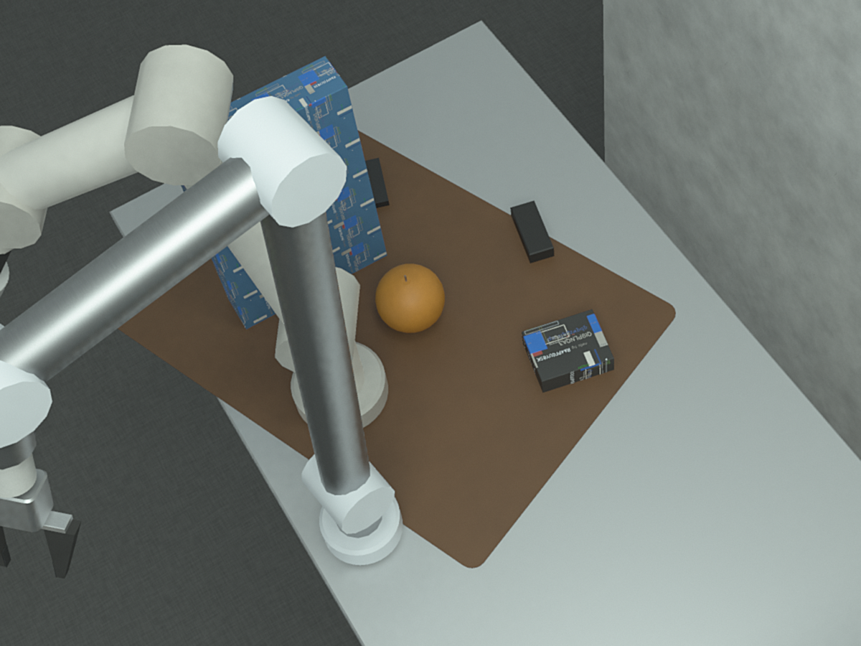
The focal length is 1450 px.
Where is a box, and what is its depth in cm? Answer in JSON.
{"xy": [567, 350], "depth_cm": 168.3}
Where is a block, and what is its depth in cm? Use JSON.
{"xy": [532, 232], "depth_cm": 178.5}
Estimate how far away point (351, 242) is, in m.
1.756
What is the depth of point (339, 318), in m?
1.255
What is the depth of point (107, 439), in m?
2.750
